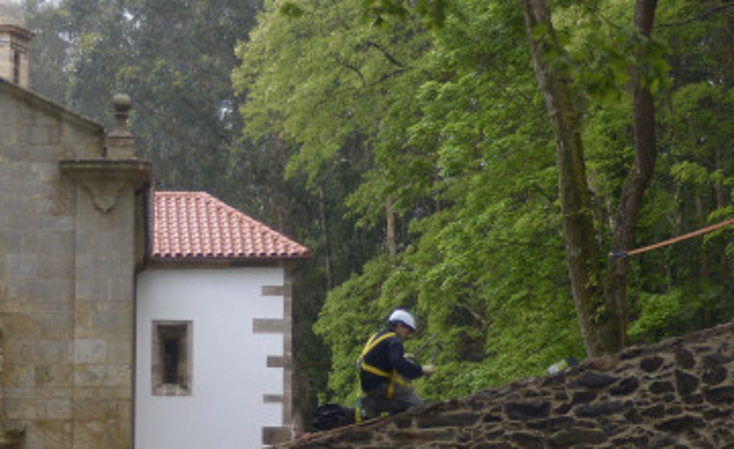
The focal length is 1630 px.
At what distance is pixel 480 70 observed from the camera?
22904 millimetres

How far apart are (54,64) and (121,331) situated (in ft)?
119

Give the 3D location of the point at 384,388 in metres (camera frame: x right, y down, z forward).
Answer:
(0.14, 1.34, 13.29)

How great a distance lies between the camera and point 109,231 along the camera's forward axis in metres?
18.8

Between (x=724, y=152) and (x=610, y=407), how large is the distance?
14.4 meters

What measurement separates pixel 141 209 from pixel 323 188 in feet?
65.1

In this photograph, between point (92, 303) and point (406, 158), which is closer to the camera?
point (92, 303)

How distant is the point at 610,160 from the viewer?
22.2m

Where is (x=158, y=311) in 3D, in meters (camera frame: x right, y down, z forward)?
(-2.90, 1.20, 22.59)

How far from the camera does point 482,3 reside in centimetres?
2292

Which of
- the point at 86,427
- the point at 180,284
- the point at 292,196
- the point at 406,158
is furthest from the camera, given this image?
the point at 292,196

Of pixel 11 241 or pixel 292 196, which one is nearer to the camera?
pixel 11 241

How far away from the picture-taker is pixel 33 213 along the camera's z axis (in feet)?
61.6

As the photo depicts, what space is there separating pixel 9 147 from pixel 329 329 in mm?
13655

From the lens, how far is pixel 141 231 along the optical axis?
2070 cm

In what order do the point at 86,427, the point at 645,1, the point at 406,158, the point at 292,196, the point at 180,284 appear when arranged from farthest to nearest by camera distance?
1. the point at 292,196
2. the point at 406,158
3. the point at 180,284
4. the point at 86,427
5. the point at 645,1

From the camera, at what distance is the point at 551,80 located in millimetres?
15144

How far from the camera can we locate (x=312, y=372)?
3918cm

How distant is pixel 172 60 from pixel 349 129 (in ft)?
56.5

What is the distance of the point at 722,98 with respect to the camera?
2375 cm

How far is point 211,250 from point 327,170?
16.6m

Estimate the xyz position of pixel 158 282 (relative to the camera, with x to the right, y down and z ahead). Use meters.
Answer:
(-2.92, 0.81, 22.74)

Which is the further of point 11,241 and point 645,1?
point 11,241
